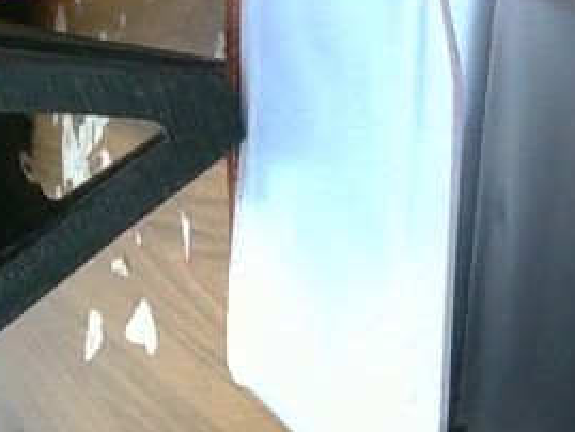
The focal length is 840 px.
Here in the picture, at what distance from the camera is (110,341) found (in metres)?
0.329

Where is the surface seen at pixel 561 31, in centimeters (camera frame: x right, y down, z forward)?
(3.5, -2.4, 10.2)

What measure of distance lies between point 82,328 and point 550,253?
0.287m

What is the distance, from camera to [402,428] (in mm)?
137

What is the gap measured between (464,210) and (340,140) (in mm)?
36

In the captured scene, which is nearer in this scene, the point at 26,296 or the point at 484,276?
the point at 484,276

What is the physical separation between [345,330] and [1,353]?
0.458 metres

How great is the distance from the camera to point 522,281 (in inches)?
4.39

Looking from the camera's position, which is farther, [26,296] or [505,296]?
[26,296]

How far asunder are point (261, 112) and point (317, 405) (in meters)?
0.059

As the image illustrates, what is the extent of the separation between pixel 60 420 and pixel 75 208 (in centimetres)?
27.3

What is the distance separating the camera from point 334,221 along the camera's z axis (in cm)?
15.3

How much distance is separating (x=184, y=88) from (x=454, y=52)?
0.233 ft

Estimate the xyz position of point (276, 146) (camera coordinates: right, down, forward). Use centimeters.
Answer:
(-0.2, -1.4, 16.7)

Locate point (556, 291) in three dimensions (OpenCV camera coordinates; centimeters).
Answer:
(3.5, 1.0, 10.6)

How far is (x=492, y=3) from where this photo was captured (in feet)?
0.370

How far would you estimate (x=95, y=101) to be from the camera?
17.1cm

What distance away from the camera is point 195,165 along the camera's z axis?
0.178m

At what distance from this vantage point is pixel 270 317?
180 mm

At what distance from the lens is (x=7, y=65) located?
16.7 centimetres
